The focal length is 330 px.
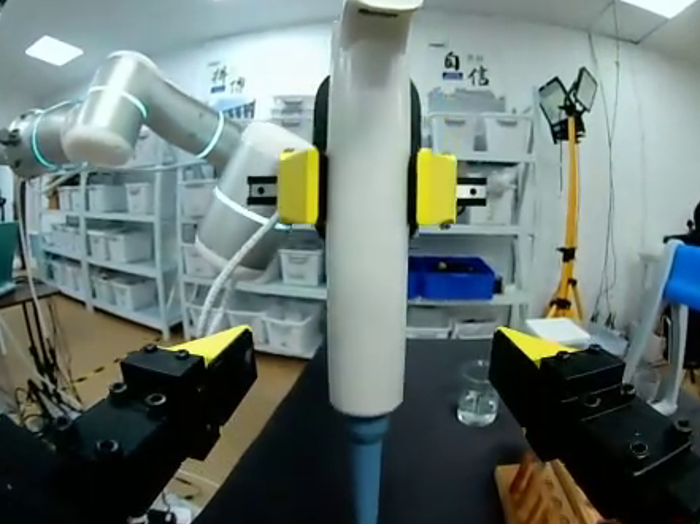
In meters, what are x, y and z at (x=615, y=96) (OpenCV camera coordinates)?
(2.174, -1.280, 1.848)

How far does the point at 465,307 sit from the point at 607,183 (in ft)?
4.896

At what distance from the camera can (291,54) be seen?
234.5 cm

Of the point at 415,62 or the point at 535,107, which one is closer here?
the point at 535,107

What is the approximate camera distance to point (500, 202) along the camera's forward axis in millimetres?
1725

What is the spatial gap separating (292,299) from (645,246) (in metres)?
2.914

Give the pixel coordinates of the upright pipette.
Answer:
(364,210)

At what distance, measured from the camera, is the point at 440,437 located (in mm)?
401

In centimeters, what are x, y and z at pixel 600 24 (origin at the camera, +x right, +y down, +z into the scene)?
(206.2, -187.6, 163.6)

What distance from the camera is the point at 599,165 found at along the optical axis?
6.490ft

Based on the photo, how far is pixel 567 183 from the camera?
2051 millimetres

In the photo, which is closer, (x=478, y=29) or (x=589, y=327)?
(x=589, y=327)

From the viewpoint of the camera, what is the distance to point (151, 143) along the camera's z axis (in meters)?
2.129

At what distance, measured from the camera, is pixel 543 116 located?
6.576 ft

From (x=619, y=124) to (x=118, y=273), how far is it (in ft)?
15.377

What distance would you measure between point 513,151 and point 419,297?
101.1cm

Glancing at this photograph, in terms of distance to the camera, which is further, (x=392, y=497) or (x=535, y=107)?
(x=535, y=107)

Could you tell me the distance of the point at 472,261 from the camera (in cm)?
223.3
